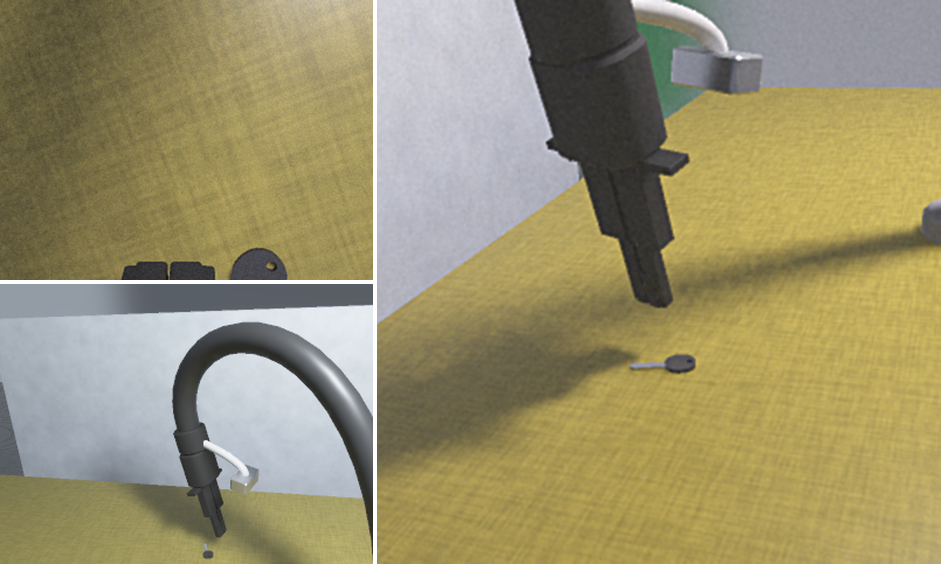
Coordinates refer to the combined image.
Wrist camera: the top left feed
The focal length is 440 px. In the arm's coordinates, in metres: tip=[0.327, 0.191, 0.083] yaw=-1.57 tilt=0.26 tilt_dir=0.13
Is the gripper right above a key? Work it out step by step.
Key: at (253, 279)
Spot straight below the gripper: (179, 240)
Gap right in the picture ≈ 0.028 m
Gap up in the picture ≈ -0.014 m
Picture right, in the arm's axes = (cos(yaw), sin(yaw)) = (cos(-1.57), sin(-1.57)) = (0.001, -1.000)
Picture up, in the arm's axes = (-sin(yaw), cos(yaw)) = (1.000, 0.001)
Move = gap right × picture right + gap up × picture up = 0.028 × (0.001, -1.000) + (-0.014) × (1.000, 0.001) = (-0.014, -0.028) m
Target = tip + move = (0.327, 0.191) + (-0.014, -0.028) = (0.313, 0.163) m
Length of the move = √((-0.014)² + (-0.028)²) = 0.031 m
Lined up (within 0.02 m)? 0.031 ≥ 0.02, so no
